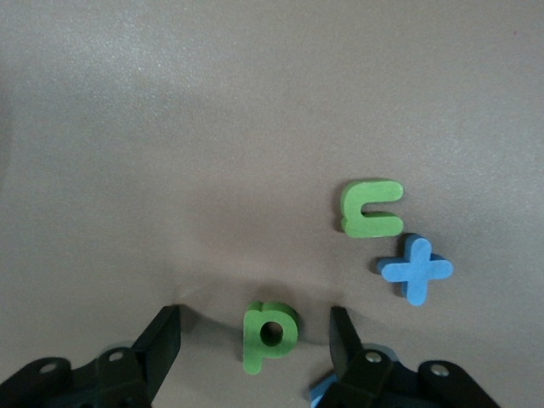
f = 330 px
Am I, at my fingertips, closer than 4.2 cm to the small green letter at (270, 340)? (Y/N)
Y.

